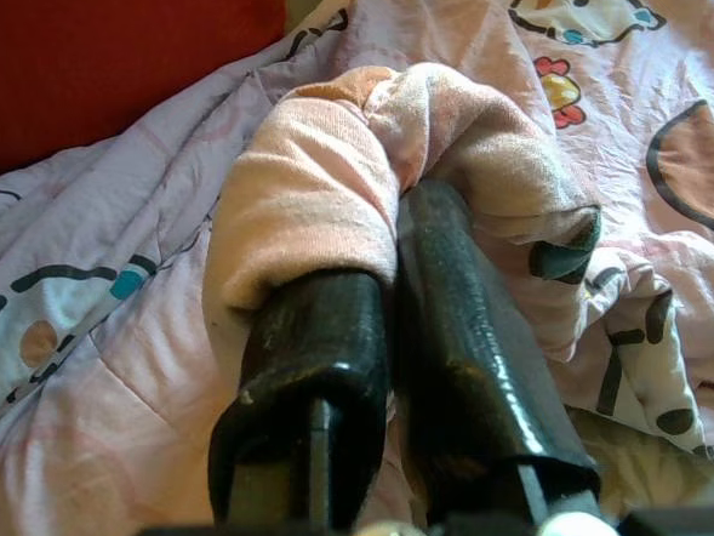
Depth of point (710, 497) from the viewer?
31.2 centimetres

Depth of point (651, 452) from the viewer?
32.7 centimetres

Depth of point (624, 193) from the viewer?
45.5 centimetres

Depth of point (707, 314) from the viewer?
30.5 centimetres

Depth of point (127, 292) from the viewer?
40.4 centimetres

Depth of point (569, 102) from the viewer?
53.5 centimetres

